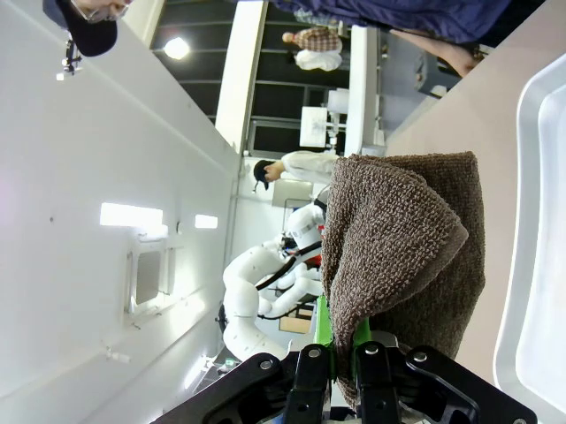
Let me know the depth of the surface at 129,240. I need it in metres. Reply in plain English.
The z-distance from the camera to the surface at 129,240 is 2.614 metres.
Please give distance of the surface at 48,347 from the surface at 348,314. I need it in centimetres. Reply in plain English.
The distance separating the surface at 48,347 and the surface at 348,314 is roughly 220.2 centimetres.
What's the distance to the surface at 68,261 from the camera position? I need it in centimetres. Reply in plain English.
The range from the camera to the surface at 68,261 is 181.3 centimetres.
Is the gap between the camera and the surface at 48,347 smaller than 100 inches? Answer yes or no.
yes
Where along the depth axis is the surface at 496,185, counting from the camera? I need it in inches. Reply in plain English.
In this image, the depth of the surface at 496,185 is roughly 14.7 inches.
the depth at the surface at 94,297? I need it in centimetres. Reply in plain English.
In this image, the depth of the surface at 94,297 is roughly 211.1 centimetres.
